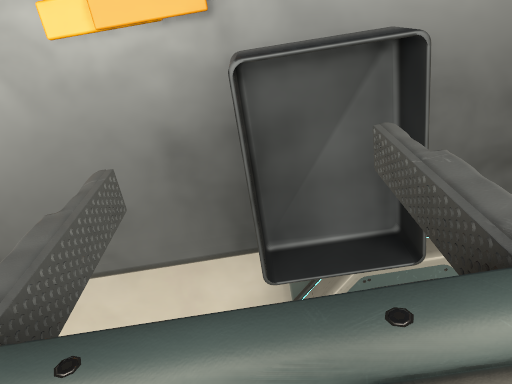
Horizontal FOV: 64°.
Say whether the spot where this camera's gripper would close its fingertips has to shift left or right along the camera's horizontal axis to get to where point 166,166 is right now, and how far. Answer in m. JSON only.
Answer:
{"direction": "left", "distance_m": 0.058}

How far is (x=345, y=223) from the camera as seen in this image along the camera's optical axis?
0.309m

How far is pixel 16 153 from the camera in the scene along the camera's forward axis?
283mm

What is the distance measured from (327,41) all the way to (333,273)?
0.485ft

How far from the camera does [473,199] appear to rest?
4.76 inches

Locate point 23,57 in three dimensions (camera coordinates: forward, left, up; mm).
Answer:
(258, 145, 84)

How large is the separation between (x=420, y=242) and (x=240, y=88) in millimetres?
156

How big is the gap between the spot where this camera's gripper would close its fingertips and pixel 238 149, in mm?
81

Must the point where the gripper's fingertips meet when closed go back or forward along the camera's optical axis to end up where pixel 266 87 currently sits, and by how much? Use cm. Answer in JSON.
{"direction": "forward", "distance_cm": 5.8}

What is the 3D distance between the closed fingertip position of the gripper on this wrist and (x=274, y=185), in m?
0.089

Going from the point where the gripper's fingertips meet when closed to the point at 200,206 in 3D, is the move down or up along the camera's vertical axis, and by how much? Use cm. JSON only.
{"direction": "down", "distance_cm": 2.2}

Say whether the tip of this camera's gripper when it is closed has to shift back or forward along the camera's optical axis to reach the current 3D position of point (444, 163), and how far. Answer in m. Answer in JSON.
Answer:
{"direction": "back", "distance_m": 0.062}

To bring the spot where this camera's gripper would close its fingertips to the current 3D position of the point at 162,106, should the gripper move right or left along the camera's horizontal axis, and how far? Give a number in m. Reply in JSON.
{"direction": "left", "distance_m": 0.057}

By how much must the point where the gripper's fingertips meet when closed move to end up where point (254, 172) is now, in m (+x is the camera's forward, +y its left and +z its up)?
(0.081, -0.004, 0.002)

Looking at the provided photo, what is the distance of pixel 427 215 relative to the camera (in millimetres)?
147

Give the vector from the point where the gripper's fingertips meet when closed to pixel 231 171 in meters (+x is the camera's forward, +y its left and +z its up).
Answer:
(0.085, 0.012, 0.003)

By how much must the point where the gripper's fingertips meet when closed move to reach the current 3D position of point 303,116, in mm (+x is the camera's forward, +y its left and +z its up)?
(67, -37, 39)

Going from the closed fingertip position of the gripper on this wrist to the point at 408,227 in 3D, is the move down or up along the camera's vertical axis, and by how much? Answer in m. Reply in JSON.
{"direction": "down", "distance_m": 0.037}

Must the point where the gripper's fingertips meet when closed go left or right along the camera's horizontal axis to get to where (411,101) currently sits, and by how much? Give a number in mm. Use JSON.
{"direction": "right", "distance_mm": 101}

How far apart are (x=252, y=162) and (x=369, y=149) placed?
82 mm
